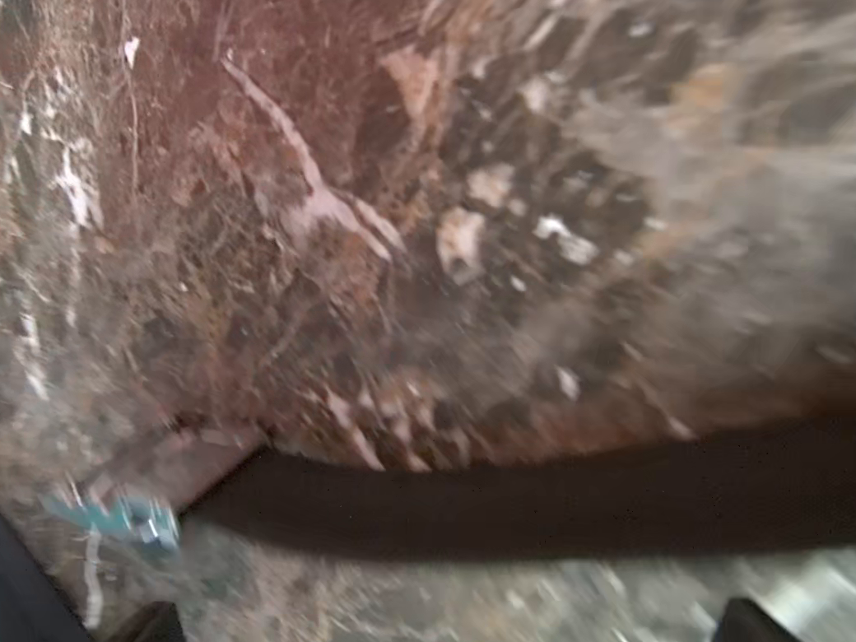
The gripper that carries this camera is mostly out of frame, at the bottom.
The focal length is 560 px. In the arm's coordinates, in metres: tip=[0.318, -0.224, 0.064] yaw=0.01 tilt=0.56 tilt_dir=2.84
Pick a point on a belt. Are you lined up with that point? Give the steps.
Belt: pixel (696, 497)
Spot straight below the gripper: (554, 477)
Error right in the picture ≈ 0.032 m
Error up in the picture ≈ 0.006 m (measured in the arm's xy plane; from this camera angle, the point appears below the landing spot)
Picture right, in the arm's axes = (cos(yaw), sin(yaw)) = (cos(0.01), sin(0.01)) = (1.000, 0.010)
Picture up, in the arm's axes = (-sin(yaw), cos(yaw)) = (-0.010, 1.000)
Move = error right × picture right + error up × picture up = 0.032 × (1.000, 0.010) + 0.006 × (-0.010, 1.000) = (0.032, 0.006) m
Goal = tip + move = (0.318, -0.224) + (0.032, 0.006) = (0.350, -0.218) m
Distance to move = √(0.032² + 0.006²) = 0.033 m
Lined up (within 0.02 m)? 0.033 ≥ 0.02, so no
